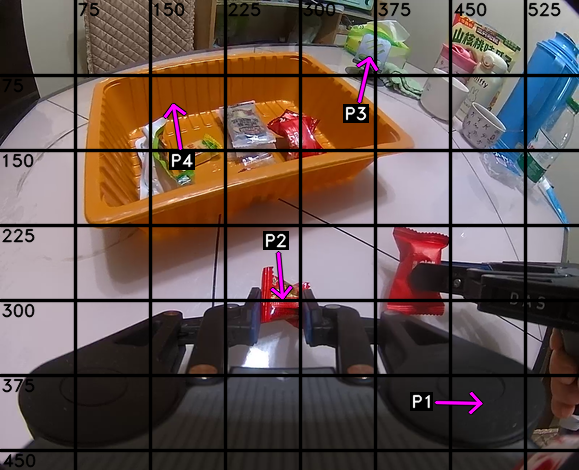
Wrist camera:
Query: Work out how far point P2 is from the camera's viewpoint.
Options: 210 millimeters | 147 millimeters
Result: 147 millimeters
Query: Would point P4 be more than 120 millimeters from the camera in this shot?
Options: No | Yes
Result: Yes
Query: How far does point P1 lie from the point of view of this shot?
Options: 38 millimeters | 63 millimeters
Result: 38 millimeters
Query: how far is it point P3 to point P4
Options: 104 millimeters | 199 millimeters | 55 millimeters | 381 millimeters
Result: 381 millimeters
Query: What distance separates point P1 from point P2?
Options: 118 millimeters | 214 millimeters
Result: 118 millimeters
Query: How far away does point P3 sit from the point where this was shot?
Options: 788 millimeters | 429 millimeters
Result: 429 millimeters
